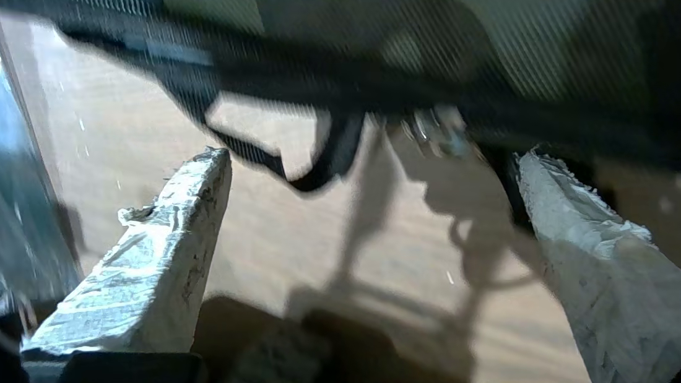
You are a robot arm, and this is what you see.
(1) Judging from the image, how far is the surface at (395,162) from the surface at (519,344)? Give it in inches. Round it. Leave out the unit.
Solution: 7
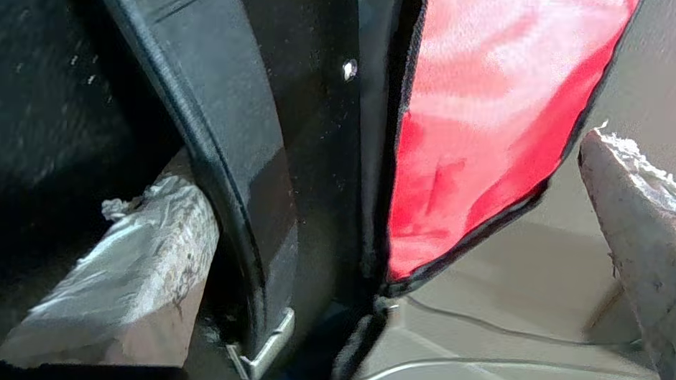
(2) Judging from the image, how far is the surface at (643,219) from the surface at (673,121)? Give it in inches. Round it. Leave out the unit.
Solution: 12
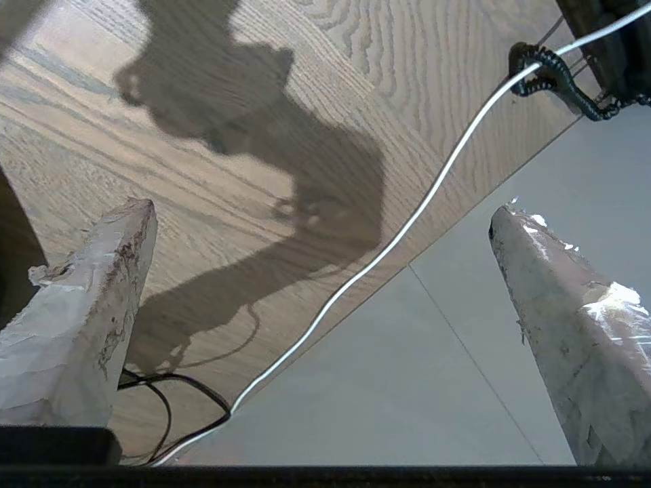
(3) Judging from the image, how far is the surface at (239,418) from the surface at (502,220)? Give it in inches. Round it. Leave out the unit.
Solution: 33
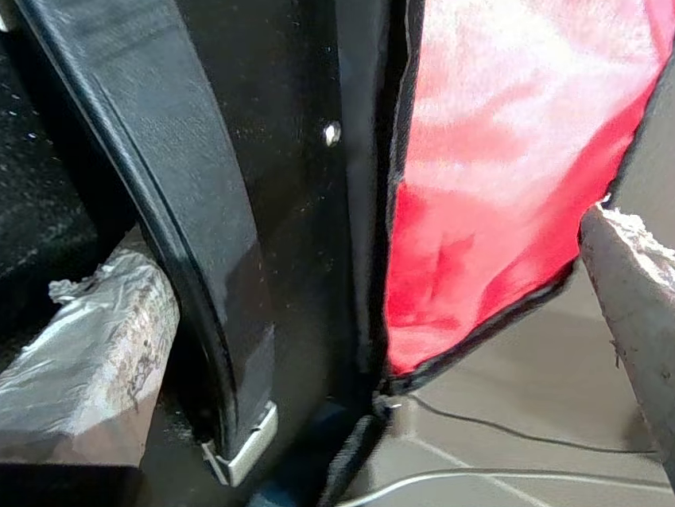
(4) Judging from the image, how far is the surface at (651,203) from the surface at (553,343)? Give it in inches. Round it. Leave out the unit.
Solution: 8
